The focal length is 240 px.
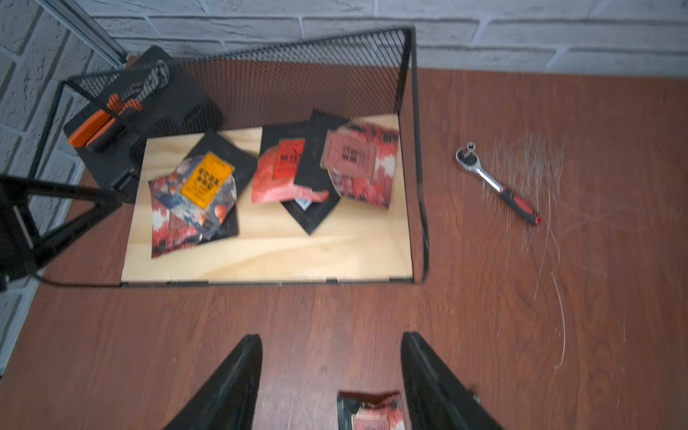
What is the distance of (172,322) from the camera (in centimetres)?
39.6

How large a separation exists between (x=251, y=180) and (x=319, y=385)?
289 millimetres

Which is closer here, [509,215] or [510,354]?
[510,354]

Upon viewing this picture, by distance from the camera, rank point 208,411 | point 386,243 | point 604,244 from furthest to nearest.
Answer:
point 604,244 > point 386,243 > point 208,411

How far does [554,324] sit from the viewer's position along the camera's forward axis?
33.0cm

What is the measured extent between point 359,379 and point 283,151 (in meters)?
0.310

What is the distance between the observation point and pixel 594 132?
38.6cm

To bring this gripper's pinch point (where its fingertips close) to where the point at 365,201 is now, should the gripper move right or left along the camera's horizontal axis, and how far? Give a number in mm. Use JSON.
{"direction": "right", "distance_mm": 28}

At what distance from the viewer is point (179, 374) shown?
37.5cm

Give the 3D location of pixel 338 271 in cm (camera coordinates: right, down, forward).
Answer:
(0.4, 5.0, 21.7)

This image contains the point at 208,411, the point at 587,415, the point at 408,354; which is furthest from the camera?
the point at 587,415

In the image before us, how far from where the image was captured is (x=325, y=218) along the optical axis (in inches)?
8.97

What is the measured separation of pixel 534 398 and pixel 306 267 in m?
0.352

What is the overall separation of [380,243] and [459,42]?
1.342ft

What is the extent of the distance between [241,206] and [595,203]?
0.499 m

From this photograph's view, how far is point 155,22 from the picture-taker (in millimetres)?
487

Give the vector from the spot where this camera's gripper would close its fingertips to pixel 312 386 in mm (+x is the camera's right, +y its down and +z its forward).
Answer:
(-32, 185, 254)

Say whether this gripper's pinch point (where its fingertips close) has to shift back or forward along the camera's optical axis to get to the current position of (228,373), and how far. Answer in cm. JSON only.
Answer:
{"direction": "back", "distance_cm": 2.6}

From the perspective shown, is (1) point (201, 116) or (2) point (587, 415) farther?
(1) point (201, 116)

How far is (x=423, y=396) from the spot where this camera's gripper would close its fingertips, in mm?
34

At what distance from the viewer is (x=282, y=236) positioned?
0.231m

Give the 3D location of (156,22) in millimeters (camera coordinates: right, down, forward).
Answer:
(-357, -357, 486)

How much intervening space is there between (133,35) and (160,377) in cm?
64.0

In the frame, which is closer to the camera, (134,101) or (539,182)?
(539,182)

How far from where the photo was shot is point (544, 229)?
359mm

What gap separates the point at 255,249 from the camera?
23.2cm

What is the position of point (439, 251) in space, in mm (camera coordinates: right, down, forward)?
(162, 57, 370)
